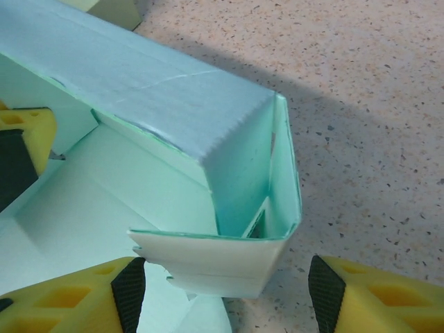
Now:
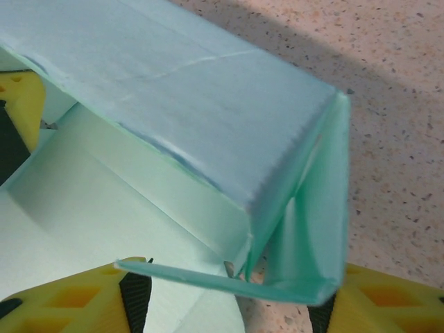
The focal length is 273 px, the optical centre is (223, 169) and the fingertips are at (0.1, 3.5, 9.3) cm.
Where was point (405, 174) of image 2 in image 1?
[383, 200]
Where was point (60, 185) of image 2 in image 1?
[63, 211]
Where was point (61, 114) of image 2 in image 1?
[69, 145]
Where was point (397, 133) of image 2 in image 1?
[374, 163]
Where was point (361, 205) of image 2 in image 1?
[343, 229]
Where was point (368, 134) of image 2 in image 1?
[348, 165]
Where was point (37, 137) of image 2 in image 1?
[45, 161]
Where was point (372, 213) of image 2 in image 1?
[354, 236]
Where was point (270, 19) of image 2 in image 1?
[260, 69]
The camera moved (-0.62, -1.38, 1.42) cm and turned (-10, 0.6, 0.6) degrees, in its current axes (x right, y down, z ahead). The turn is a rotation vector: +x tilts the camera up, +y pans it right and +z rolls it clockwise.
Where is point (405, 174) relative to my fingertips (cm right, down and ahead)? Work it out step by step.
Match in image 1: (383, 200)
Lens distortion: small
Corrected for the turn = (383, 200) rotated by (10, -0.6, -0.6) degrees = (379, 151)
Parallax in x = 379 − 405 = -26 px
Pixels from centre = 379 − 223 = 156 px
Depth = (focal length × move right − pixels from centre × move ahead) / parallax = (273 × (-0.62) − 156 × 1.42) / (-26) = (-169.26 − 221.52) / (-26) = -390.78 / (-26) = 15.0 cm
Right of the camera ≈ 10.2 cm
Down from the camera ≈ 0.3 cm
From the fingertips = (right, down, depth) − fingertips = (10.2, 0.3, 15.0) − (0.1, 3.5, 9.3) = (10.1, -3.2, 5.7) cm
Between the fingers? no
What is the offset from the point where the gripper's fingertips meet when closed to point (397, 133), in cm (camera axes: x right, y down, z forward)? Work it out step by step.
Match in image 1: (374, 163)
Lens distortion: small
Corrected for the turn = (374, 163) rotated by (10, -0.6, -0.6) degrees = (373, 113)
Parallax in x = 373 − 397 = -24 px
Pixels from centre = 373 − 223 = 150 px
Depth = (focal length × move right − pixels from centre × move ahead) / parallax = (273 × (-0.62) − 150 × 1.42) / (-24) = (-169.26 − 213) / (-24) = -382.26 / (-24) = 15.9 cm
Right of the camera ≈ 10.3 cm
Down from the camera ≈ -2.1 cm
From the fingertips = (right, down, depth) − fingertips = (10.3, -2.1, 15.9) − (0.1, 3.5, 9.3) = (10.2, -5.6, 6.6) cm
Between the fingers? no
